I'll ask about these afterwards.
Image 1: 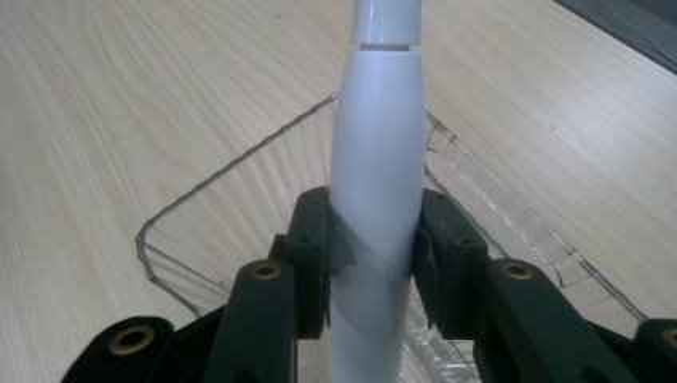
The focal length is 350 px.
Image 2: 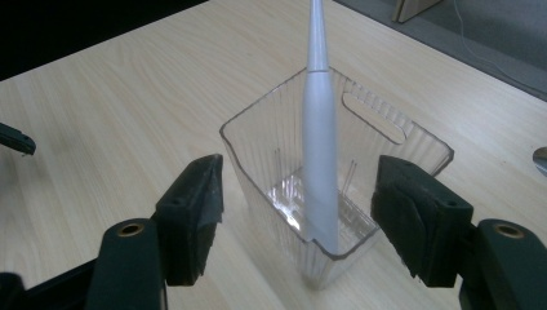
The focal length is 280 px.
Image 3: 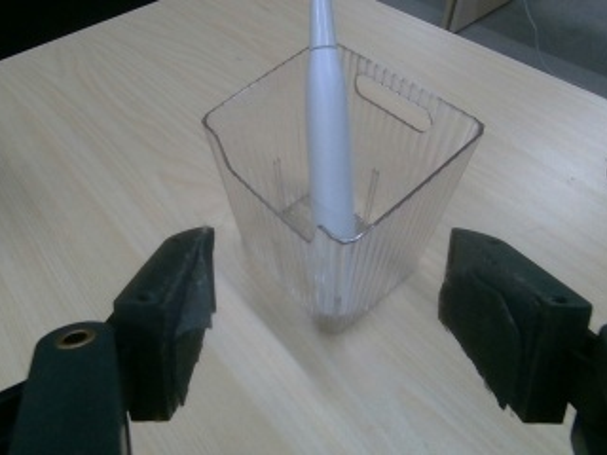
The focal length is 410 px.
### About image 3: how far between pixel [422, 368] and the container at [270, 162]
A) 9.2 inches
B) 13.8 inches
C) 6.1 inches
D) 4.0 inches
C) 6.1 inches

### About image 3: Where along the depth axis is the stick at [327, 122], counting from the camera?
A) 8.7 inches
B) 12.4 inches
A) 8.7 inches

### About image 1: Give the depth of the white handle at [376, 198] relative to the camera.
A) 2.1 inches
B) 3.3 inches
B) 3.3 inches

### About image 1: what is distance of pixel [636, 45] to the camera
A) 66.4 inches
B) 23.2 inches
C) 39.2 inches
C) 39.2 inches

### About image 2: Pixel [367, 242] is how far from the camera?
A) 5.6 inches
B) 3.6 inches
A) 5.6 inches

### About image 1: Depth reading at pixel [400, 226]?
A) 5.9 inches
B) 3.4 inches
B) 3.4 inches

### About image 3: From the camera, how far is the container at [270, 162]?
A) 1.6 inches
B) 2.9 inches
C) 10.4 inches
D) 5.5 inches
C) 10.4 inches

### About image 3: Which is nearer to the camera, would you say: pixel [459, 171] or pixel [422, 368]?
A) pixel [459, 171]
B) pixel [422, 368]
A) pixel [459, 171]

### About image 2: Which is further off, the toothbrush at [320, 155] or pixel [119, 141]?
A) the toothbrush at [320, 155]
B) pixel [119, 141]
B) pixel [119, 141]

